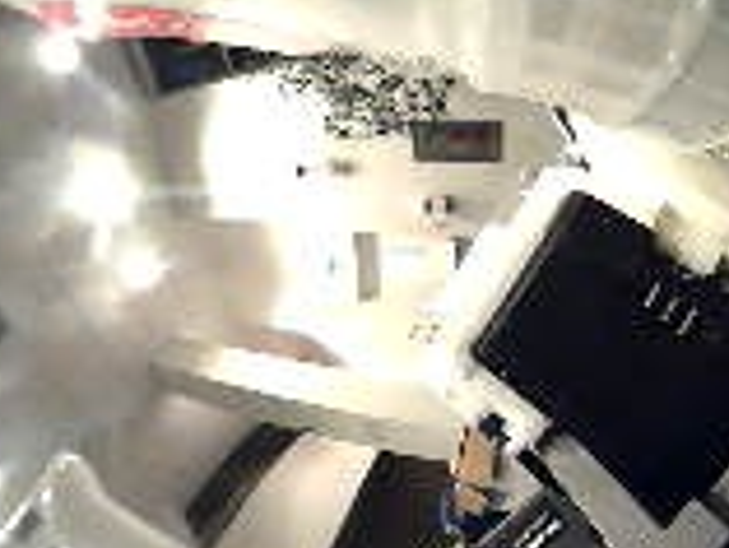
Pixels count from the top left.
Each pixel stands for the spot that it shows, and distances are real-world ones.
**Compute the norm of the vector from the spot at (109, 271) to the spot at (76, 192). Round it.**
approximately 71 centimetres

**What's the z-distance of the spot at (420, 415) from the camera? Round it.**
approximately 250 centimetres

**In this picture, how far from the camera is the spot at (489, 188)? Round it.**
approximately 262 centimetres

